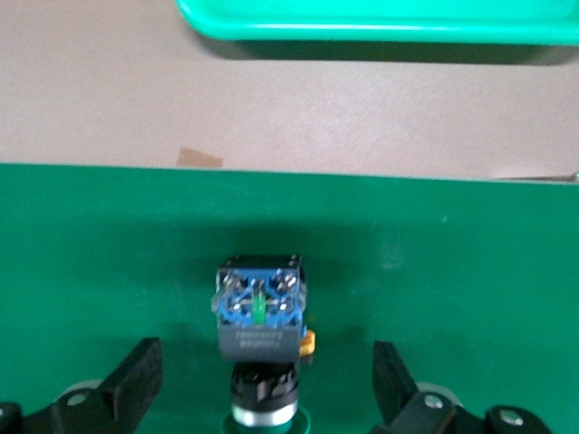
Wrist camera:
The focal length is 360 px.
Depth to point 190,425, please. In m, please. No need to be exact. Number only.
0.18
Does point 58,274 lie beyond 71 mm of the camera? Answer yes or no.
yes
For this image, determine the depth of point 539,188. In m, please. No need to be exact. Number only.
0.16
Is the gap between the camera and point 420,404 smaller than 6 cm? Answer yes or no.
no
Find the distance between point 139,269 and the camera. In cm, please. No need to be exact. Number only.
17
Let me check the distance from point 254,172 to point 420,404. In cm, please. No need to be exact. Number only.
11
